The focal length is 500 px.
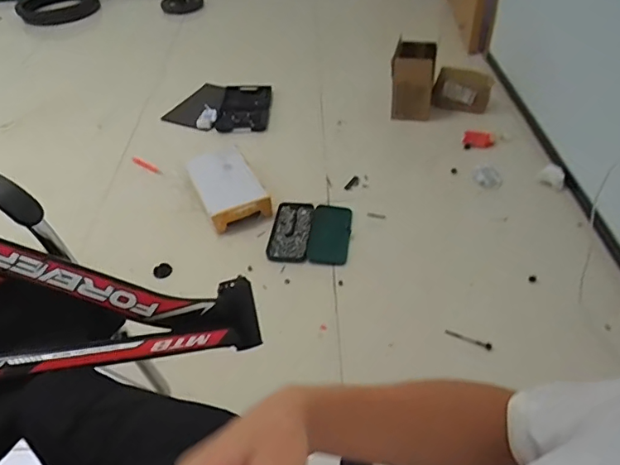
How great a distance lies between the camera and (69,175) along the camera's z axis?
1.905 meters

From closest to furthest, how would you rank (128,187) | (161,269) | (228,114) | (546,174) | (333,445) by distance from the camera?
(333,445) < (161,269) < (546,174) < (128,187) < (228,114)

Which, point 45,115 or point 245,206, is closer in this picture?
point 245,206

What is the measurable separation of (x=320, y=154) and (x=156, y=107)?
0.783 meters

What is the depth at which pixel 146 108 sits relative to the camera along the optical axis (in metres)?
2.163

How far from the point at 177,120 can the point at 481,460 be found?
189.8 cm

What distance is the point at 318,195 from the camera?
187.1 cm

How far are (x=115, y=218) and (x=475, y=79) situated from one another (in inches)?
63.96

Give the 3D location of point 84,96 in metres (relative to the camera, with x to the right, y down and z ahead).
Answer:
(-1.063, -0.641, 2.339)

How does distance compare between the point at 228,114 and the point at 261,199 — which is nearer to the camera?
the point at 261,199

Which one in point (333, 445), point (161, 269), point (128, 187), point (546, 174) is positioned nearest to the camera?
point (333, 445)

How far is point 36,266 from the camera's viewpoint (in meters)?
0.736

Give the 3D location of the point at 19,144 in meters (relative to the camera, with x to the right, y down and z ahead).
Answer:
(-1.219, -0.370, 2.086)

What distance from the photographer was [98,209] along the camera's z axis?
1.754 metres

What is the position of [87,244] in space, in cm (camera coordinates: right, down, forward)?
(-74.7, 4.0, 166.9)

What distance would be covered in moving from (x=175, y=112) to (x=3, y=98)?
98.3 cm

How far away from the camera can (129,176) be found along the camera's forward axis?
1.839 metres

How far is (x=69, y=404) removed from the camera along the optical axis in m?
0.679

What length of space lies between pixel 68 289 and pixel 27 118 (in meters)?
1.811

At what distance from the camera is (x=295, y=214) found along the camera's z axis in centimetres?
160.4

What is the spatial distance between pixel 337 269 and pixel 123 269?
680 mm

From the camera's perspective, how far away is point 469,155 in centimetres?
174.5

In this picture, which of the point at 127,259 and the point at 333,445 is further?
the point at 127,259
